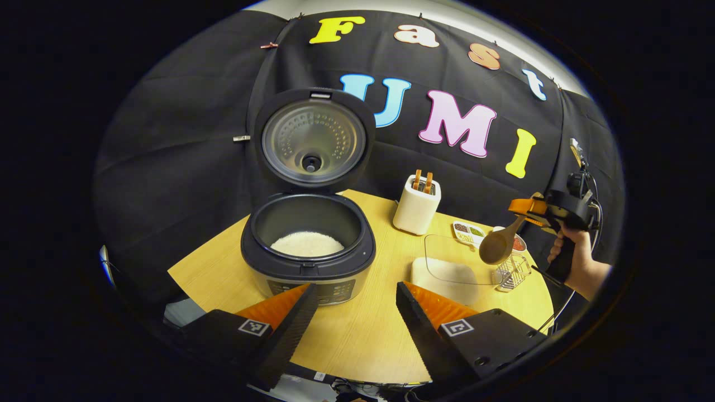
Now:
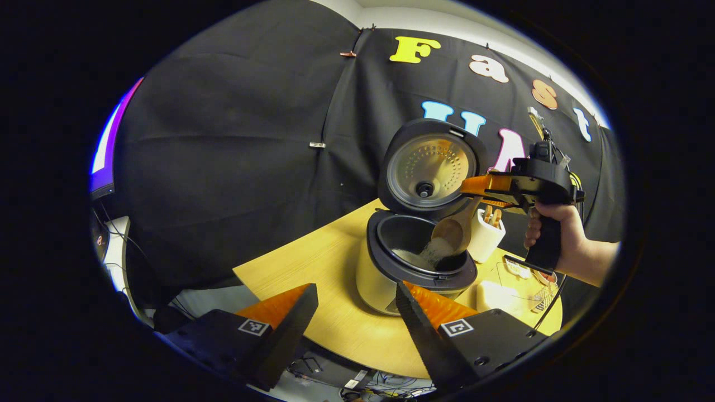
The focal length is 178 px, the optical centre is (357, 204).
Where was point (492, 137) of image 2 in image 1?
[420, 100]
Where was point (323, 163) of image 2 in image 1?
[251, 155]
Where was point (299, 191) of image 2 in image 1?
[232, 187]
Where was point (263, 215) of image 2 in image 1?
[203, 217]
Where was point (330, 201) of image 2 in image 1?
[263, 192]
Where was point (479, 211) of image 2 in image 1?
[409, 178]
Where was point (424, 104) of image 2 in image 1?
[343, 78]
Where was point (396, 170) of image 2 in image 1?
[273, 147]
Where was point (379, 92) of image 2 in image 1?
[296, 75]
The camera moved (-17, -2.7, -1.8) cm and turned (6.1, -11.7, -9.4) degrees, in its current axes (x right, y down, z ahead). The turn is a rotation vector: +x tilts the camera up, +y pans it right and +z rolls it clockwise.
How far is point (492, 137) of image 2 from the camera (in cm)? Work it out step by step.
Match in image 1: (420, 100)
Lens distortion: too large to triangulate
Depth ≈ 63.6 cm
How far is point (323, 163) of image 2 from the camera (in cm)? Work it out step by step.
Match in image 1: (251, 155)
Lens distortion: too large to triangulate
Depth ≈ 100.2 cm
